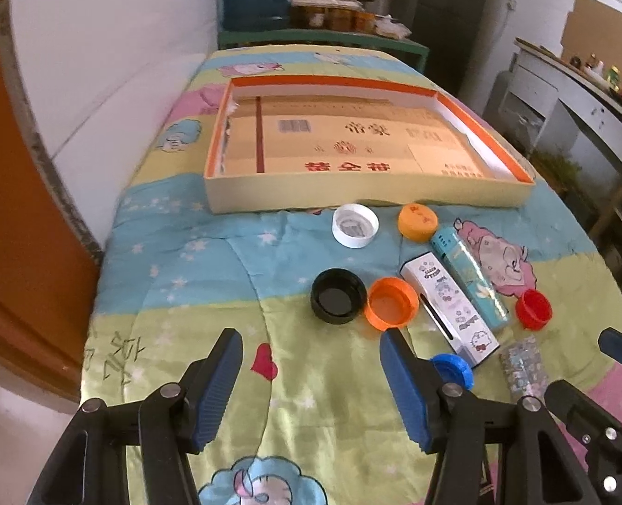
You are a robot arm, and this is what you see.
The spot at [503, 144] sits 33.6 cm from the camera.
The estimated depth of the spot at [170, 128] from the camera is 27.8 cm.
The spot at [258, 130] is at a depth of 25.6 cm.
Along the optical axis, the spot at [294, 133] is offset behind the spot at [436, 262] by 8.9 cm.
In camera coordinates, the spot at [489, 451] has a depth of 10.5 cm.
